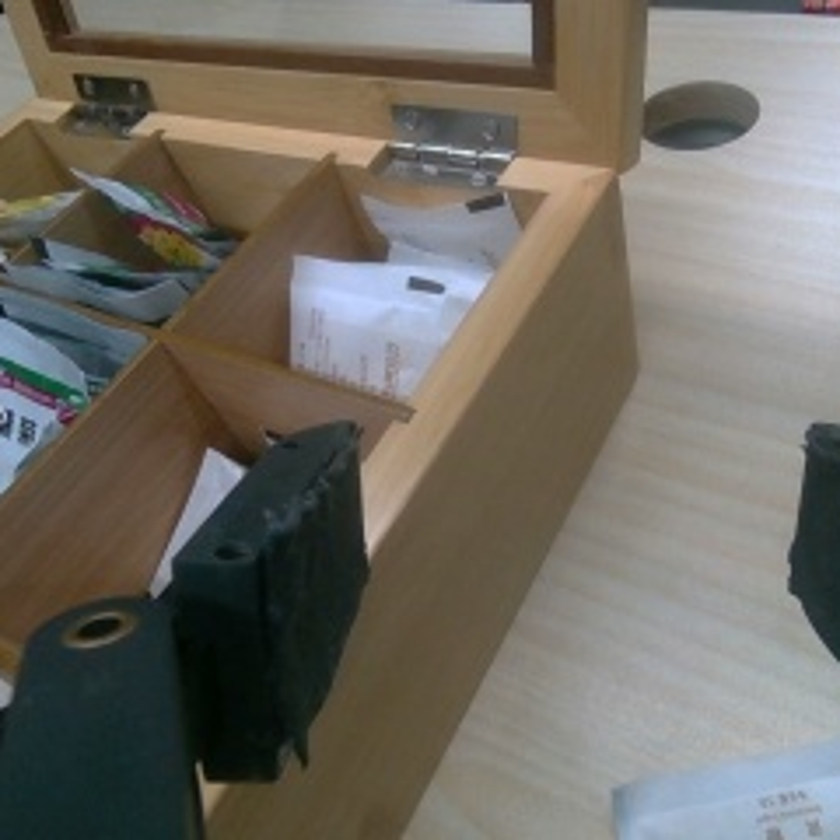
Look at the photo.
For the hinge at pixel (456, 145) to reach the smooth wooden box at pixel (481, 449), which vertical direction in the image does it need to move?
down
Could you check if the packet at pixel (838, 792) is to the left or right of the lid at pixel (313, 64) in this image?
right
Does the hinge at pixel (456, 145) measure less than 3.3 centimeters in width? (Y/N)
Y
